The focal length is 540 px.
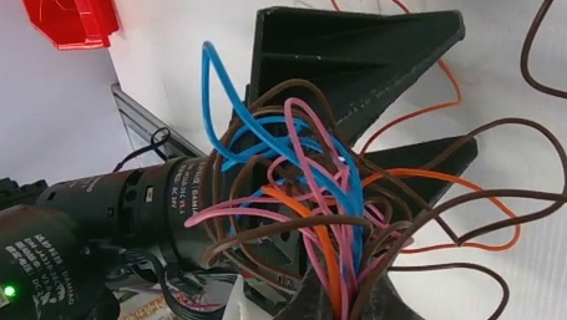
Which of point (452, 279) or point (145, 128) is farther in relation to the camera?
point (145, 128)

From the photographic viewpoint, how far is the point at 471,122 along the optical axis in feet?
0.930

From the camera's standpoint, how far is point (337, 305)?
0.338 ft

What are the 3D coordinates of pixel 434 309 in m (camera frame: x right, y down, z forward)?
(0.112, 0.111, 0.380)

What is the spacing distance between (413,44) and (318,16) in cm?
3.9

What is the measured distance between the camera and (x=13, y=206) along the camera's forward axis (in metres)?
0.228

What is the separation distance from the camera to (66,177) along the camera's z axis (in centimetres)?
97.3

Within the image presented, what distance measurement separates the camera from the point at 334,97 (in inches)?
8.35

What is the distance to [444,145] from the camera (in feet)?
0.949

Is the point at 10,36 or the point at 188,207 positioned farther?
the point at 10,36

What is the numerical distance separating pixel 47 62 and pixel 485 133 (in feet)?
2.556

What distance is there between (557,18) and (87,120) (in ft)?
2.816

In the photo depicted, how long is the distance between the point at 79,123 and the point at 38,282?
0.798m

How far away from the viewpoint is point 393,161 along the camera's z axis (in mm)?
294

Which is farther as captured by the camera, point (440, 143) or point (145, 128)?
point (145, 128)

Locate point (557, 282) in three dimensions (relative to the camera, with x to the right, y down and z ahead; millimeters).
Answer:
(148, 66, 270)

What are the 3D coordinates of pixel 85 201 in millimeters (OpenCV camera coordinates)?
(-80, 18, 232)

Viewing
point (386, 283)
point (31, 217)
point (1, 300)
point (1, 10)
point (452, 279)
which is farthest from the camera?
point (1, 10)

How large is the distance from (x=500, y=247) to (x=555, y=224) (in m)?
0.045

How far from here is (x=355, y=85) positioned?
0.213 m

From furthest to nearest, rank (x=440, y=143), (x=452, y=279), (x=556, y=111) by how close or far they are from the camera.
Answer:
(x=452, y=279) → (x=440, y=143) → (x=556, y=111)

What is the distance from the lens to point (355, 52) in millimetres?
220

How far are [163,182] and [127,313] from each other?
896 millimetres
